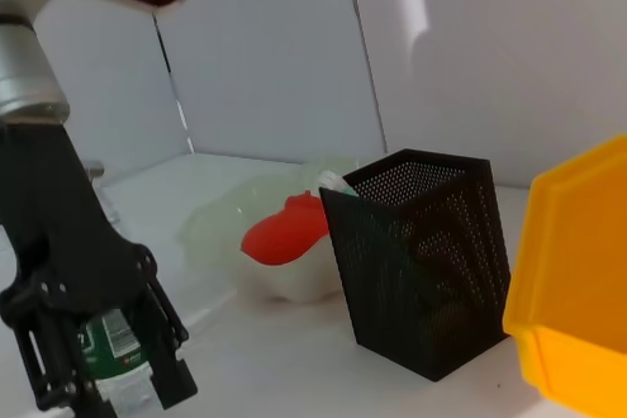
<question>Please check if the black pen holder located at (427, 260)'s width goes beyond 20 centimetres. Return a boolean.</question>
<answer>false</answer>
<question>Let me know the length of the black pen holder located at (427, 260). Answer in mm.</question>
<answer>approximately 138 millimetres</answer>
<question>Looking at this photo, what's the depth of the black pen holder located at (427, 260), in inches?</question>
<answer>approximately 17 inches</answer>
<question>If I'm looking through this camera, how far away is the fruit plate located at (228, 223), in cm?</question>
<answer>approximately 67 centimetres</answer>
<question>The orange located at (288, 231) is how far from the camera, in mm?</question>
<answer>approximately 565 millimetres</answer>
